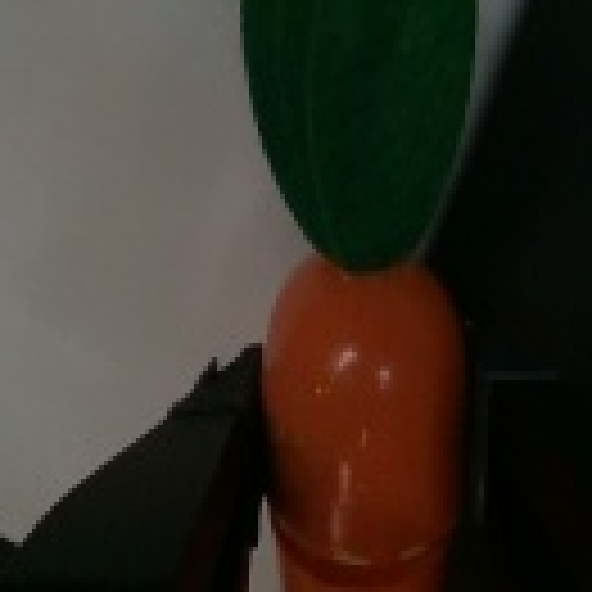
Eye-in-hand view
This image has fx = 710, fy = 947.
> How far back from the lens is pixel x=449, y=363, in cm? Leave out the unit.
10.8
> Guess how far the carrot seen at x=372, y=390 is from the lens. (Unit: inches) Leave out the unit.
4.0
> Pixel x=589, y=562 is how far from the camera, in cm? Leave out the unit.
8.1
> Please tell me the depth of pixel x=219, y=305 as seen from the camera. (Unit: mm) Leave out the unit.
158
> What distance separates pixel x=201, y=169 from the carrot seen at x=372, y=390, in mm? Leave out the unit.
65
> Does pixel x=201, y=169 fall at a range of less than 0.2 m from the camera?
yes
